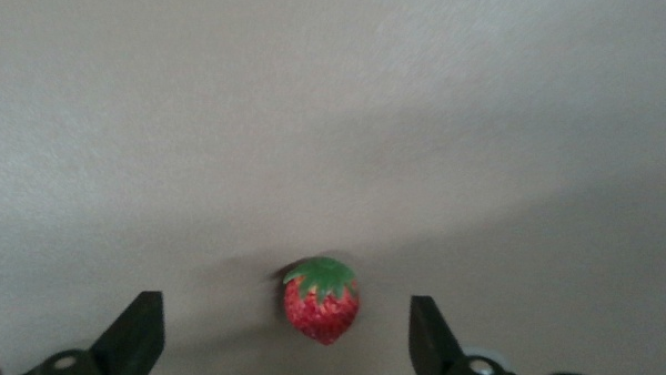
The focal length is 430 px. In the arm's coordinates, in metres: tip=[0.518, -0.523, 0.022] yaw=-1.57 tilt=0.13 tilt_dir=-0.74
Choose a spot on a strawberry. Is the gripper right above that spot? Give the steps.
Strawberry: at (322, 300)
Going straight down, the gripper lands at: (287, 319)
Error right in the picture ≈ 0.013 m
Error up in the picture ≈ 0.009 m
Picture right, in the arm's axes = (cos(yaw), sin(yaw)) = (cos(-1.57), sin(-1.57)) = (0.001, -1.000)
Picture up, in the arm's axes = (-sin(yaw), cos(yaw)) = (1.000, 0.001)
Move = error right · picture right + error up · picture up = 0.013 · (0.001, -1.000) + 0.009 · (1.000, 0.001) = (0.009, -0.013) m
Goal = tip + move = (0.518, -0.523) + (0.009, -0.013) = (0.527, -0.536) m
Length of the move = √(0.009² + (-0.013)²) = 0.016 m
Lined up (within 0.02 m)? 0.016 < 0.02, so yes
